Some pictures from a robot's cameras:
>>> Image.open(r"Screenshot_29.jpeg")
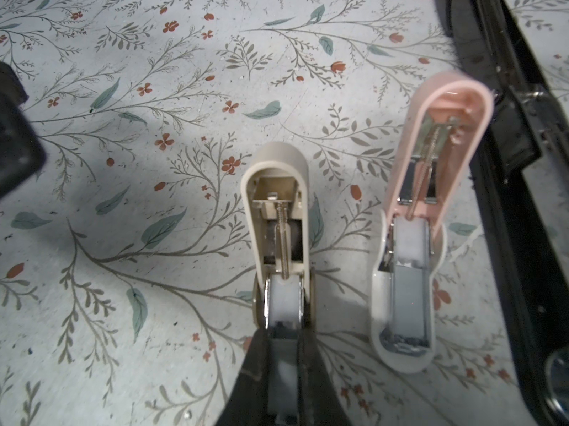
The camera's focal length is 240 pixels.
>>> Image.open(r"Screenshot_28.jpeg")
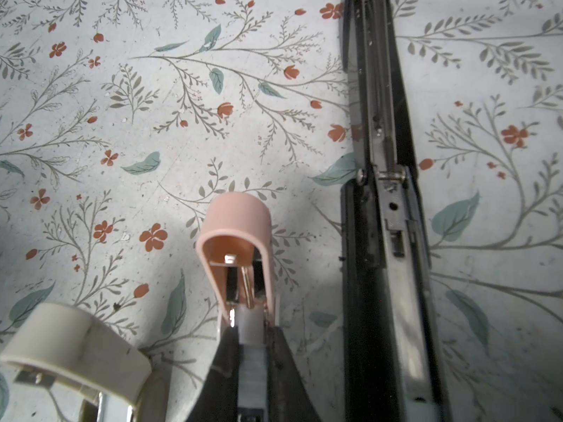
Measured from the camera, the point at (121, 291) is 0.130 metres away.
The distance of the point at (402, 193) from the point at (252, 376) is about 0.093 metres.
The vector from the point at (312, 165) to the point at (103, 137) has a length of 0.151 metres.
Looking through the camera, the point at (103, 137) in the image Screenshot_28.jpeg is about 0.159 metres away.
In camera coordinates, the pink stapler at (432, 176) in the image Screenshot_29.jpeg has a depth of 0.101 metres.
